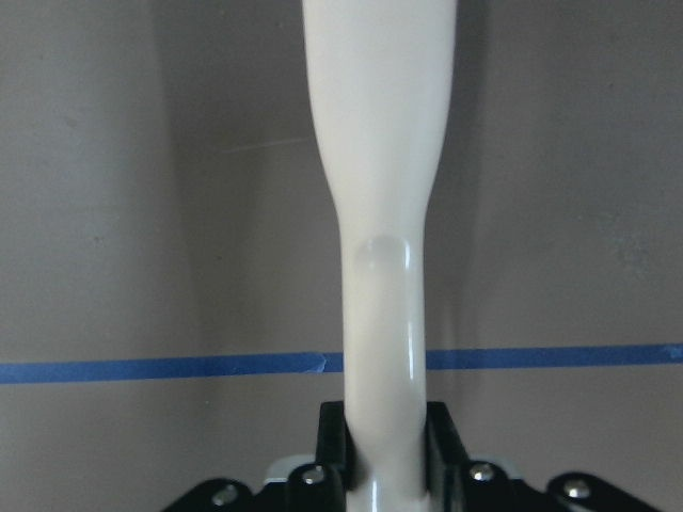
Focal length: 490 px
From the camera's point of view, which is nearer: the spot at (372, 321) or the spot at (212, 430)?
The spot at (372, 321) is closest.
